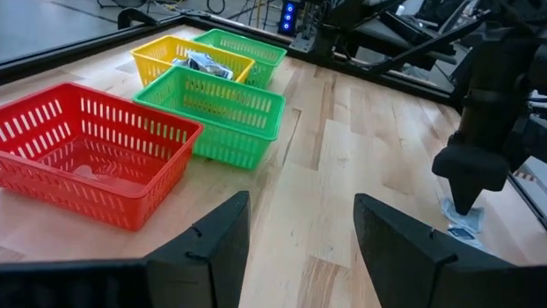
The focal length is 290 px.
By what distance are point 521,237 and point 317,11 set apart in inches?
23.27

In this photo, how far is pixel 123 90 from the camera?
1.358ft

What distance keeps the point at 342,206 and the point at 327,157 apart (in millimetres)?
90

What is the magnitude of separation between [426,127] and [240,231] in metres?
0.563

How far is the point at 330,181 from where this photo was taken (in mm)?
349

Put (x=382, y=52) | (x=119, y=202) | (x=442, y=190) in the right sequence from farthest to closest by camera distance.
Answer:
(x=382, y=52) → (x=442, y=190) → (x=119, y=202)

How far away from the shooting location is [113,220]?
9.26 inches

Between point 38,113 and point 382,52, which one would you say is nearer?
point 38,113

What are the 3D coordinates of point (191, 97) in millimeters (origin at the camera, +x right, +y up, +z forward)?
(-112, 78, 393)

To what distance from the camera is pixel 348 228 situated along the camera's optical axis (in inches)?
11.55

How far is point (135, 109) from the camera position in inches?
11.20

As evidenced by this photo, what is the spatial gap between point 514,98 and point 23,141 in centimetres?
46.3

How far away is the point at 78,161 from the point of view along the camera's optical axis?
0.289 meters

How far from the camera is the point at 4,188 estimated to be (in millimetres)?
245

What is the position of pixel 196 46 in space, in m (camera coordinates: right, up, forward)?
(-0.128, 0.180, 0.477)

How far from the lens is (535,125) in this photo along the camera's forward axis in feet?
0.908

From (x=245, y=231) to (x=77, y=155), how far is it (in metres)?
0.277

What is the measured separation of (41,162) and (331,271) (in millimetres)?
288

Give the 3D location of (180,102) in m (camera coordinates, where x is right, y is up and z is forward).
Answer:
(-0.127, 0.071, 0.394)

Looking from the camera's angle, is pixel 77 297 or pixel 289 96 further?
pixel 289 96

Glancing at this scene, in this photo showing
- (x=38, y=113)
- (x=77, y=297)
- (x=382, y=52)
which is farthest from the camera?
(x=382, y=52)

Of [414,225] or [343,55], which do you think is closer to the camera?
[414,225]

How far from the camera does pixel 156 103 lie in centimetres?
33.5
